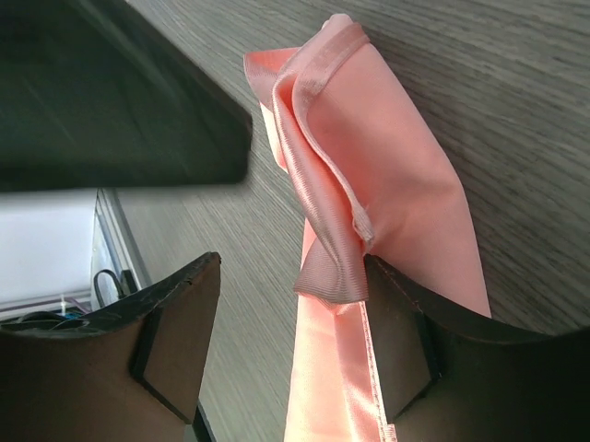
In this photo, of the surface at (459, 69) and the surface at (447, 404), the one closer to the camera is the surface at (447, 404).
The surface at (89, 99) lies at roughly 2.3 inches from the camera.
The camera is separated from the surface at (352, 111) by 5.2 inches.
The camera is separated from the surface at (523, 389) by 2.0 inches.
